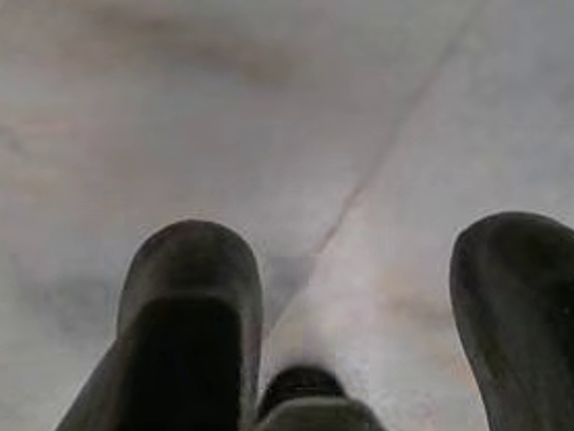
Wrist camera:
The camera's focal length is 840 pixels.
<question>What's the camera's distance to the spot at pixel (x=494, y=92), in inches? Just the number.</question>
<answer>25.2</answer>
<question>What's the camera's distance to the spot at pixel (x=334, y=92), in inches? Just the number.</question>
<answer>25.0</answer>
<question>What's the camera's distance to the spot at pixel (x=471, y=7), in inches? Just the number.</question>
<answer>25.3</answer>
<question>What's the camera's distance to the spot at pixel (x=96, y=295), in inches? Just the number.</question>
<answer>24.3</answer>
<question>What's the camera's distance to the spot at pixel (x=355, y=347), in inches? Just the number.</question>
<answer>24.5</answer>
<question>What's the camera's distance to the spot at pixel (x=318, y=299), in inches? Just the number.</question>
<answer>24.6</answer>
